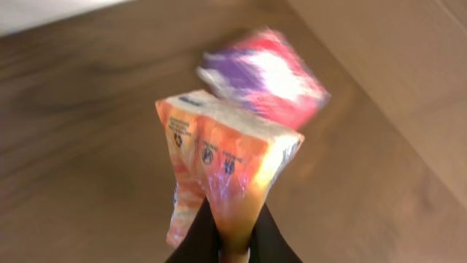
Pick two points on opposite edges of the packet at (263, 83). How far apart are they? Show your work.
Physical size ≈ 13.8 cm
Edge pixels: (233, 45), (298, 128)
Size in pixels = √((298 − 233)² + (128 − 45)²) = 105 px
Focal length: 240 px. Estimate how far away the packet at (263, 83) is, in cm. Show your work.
Distance from the camera = focal length × physical size ÷ size in pixels = 240 × 13.8 ÷ 105 = 31.5 cm
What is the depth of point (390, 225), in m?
0.365
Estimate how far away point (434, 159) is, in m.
0.445
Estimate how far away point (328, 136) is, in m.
0.386
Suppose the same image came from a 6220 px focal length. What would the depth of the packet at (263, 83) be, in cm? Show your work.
Distance from the camera = focal length × physical size ÷ size in pixels = 6220 × 13.8 ÷ 105 = 817.5 cm
